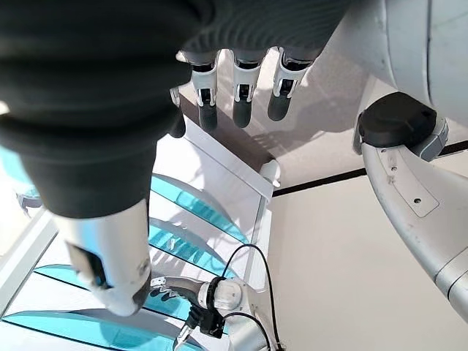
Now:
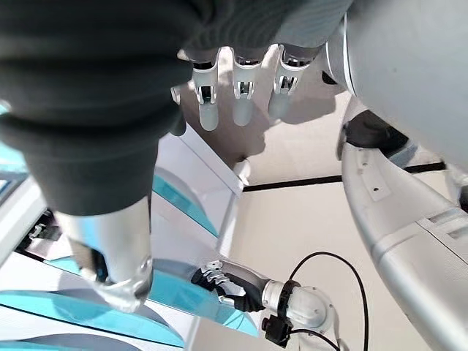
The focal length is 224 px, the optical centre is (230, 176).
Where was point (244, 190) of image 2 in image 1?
[276, 193]
